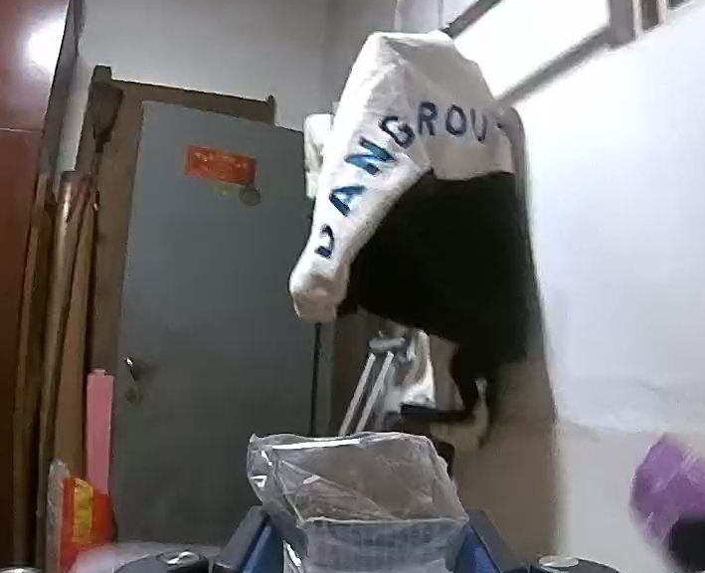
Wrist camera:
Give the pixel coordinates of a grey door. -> (207, 329)
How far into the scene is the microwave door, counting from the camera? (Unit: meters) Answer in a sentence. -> This photo doesn't show any microwave door.
